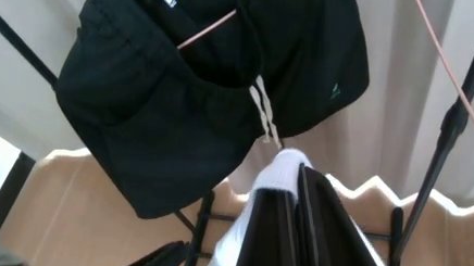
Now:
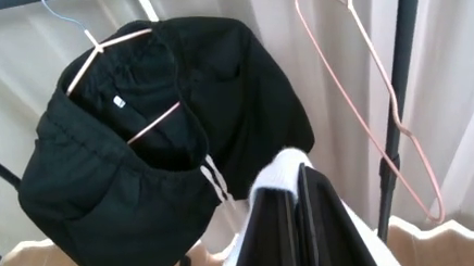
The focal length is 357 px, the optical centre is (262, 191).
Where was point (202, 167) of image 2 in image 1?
[252, 88]
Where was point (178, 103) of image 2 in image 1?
[235, 11]
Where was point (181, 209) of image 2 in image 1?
[221, 132]
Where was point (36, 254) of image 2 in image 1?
[68, 164]
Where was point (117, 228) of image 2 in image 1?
[154, 142]
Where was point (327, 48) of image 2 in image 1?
out of view
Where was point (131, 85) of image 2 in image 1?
out of view
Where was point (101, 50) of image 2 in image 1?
out of view
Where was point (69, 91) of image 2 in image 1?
out of view
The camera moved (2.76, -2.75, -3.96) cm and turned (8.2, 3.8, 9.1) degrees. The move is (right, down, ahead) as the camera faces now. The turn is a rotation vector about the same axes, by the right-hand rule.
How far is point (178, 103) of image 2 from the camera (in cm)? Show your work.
Match in image 1: (235, 11)
Lens distortion: small
Without the rotation = (235, 11) rotated by (-8.2, -3.8, -9.1) degrees = (190, 78)
Parallax in y = 78 - 103 = -25 px
Pixels from centre = 78 - 191 = -113 px
Depth = (focal length · move down - pixels from centre · move ahead) / parallax = (357 · (-2.75) - (-113) · (-3.96)) / (-25) = (-981.75 - 447.48) / (-25) = -1429.23 / (-25) = 57.2 cm
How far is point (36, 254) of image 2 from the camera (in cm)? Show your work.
Match in image 1: (68, 164)
Lens distortion: small
Without the rotation = (68, 164) rotated by (-8.2, -3.8, -9.1) degrees = (37, 249)
Parallax in y = 249 - 254 = -5 px, too small to triangulate
Estimated depth ≈ 177.9 cm
